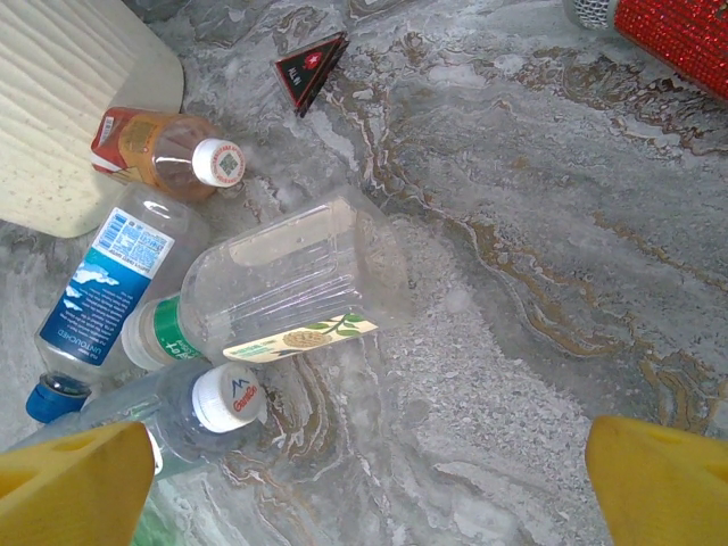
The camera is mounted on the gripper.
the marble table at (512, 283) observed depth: 200 mm.
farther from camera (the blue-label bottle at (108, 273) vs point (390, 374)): The blue-label bottle at (108, 273).
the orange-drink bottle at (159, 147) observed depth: 289 mm.
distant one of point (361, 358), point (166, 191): Point (166, 191).
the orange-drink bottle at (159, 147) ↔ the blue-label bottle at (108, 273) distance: 89 mm.
